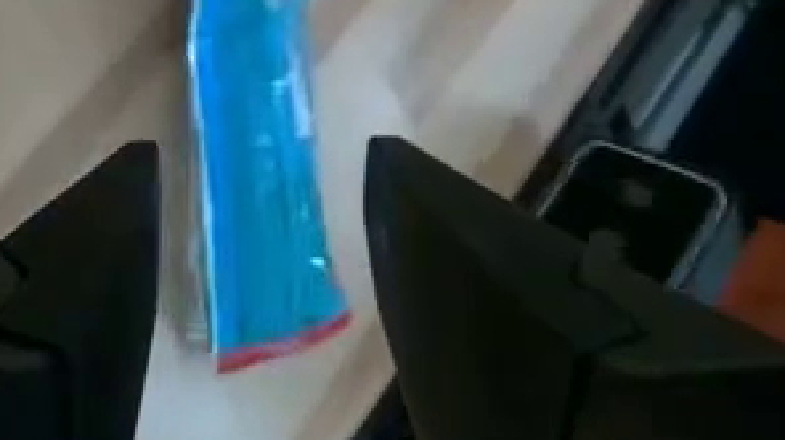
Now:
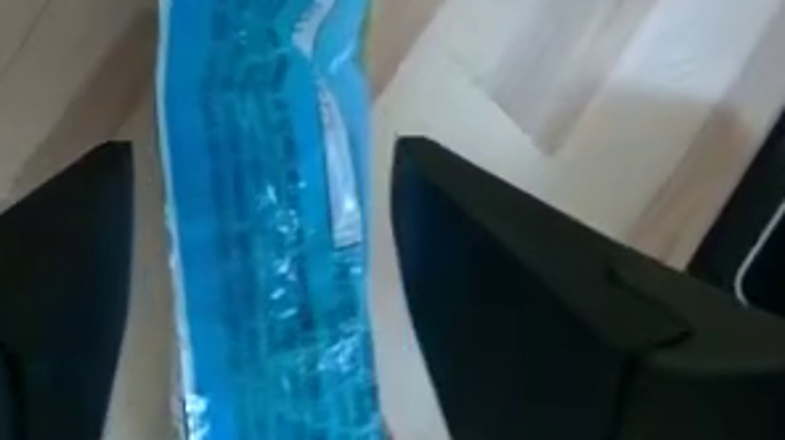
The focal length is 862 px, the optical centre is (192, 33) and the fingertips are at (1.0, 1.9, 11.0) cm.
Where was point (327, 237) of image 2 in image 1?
[293, 133]
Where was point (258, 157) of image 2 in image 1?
[250, 79]
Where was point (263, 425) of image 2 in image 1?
[254, 258]
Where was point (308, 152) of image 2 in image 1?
[280, 75]
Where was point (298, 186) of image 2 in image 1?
[274, 96]
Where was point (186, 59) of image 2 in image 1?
[210, 11]
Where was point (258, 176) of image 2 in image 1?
[251, 92]
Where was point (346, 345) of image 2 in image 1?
[306, 204]
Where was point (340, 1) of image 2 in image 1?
out of view
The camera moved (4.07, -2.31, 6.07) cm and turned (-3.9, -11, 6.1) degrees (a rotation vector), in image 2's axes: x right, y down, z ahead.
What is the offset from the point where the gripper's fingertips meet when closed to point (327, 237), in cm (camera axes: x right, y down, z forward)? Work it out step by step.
In image 1: (293, 133)
Lens distortion: small
Without the rotation = (293, 133) rotated by (3.9, 11, -6.1) degrees = (473, 56)
Shift in y = 56 - 237 = -181 px
Pixels from centre = 56 - 33 = 23 px
Depth = (focal length * move down - pixels from centre * move ahead) / shift = (862 * (-2.31) - 23 * 6.07) / (-181) = (-1991.22 - 139.61) / (-181) = -2130.83 / (-181) = 11.8 cm
Right of the camera = (x - centre x) * depth / focal length = (327 - 192) * 11.8 / 862 = 1.8 cm
Down from the camera = (y - centre y) * depth / focal length = (237 - 33) * 11.8 / 862 = 2.8 cm
From the fingertips = (right, down, depth) - fingertips = (1.8, 2.8, 11.8) - (1.0, 1.9, 11.0) = (0.8, 0.9, 0.8) cm
Is that point where the fingertips would close? maybe
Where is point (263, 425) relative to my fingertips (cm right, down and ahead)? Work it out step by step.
In image 1: (254, 258)
Lens distortion: small
Without the rotation = (254, 258) rotated by (3.9, 11, -6.1) degrees = (444, 186)
Shift in y = 186 - 425 = -239 px
Pixels from centre = 186 - 33 = 153 px
Depth = (focal length * move down - pixels from centre * move ahead) / shift = (862 * (-2.31) - 153 * 6.07) / (-239) = (-1991.22 - 928.71) / (-239) = -2919.93 / (-239) = 12.2 cm
Right of the camera = (x - centre x) * depth / focal length = (263 - 192) * 12.2 / 862 = 1.0 cm
Down from the camera = (y - centre y) * depth / focal length = (425 - 33) * 12.2 / 862 = 5.5 cm
From the fingertips = (right, down, depth) - fingertips = (1.0, 5.5, 12.2) - (1.0, 1.9, 11.0) = (0.0, 3.6, 1.2) cm
Is that point where the fingertips would close? no
